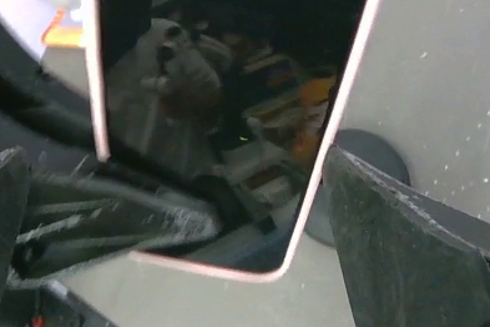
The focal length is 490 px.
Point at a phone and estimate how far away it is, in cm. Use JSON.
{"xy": [232, 1], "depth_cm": 12.6}
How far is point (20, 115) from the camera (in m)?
0.175
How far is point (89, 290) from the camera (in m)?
0.594
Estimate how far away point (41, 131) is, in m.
0.178
